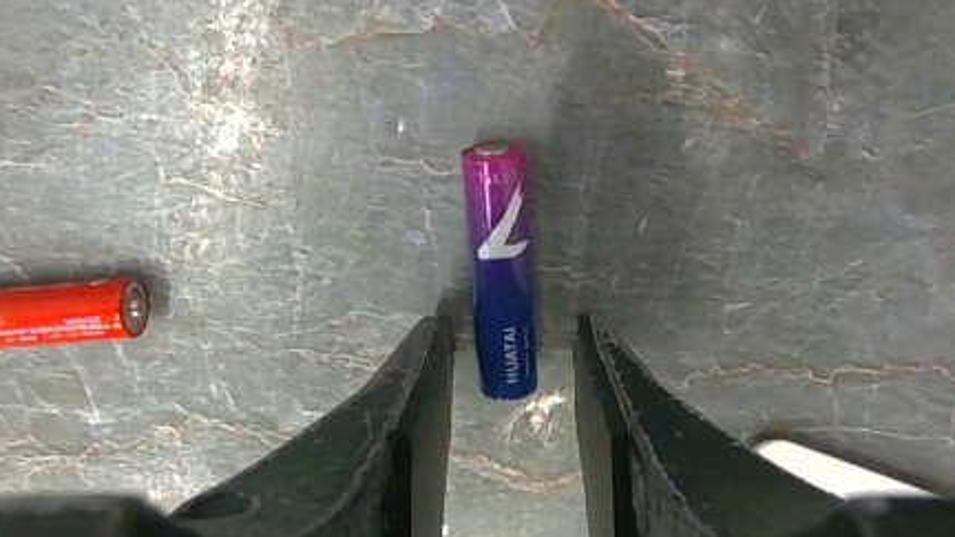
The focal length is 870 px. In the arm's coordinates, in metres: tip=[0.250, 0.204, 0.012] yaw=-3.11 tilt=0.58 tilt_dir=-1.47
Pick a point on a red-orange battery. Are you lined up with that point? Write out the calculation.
Red-orange battery: pixel (67, 314)
Where the gripper would land: (509, 334)
Error right in the image: about -0.074 m
Error up in the image: about 0.005 m
Image right, in the arm's axes = (cos(yaw), sin(yaw)) = (cos(-3.11), sin(-3.11)) = (-1.000, -0.032)
Image up, in the arm's axes = (-sin(yaw), cos(yaw)) = (0.032, -1.000)
Move = error right * image right + error up * image up = -0.074 * (-1.000, -0.032) + 0.005 * (0.032, -1.000) = (0.074, -0.003) m
New position = tip + move = (0.250, 0.204) + (0.074, -0.003) = (0.324, 0.201) m
Distance to move = sqrt(0.074^2 + (-0.003)^2) = 0.074 m
Lined up (within 0.02 m)? 0.074 >= 0.02, so no
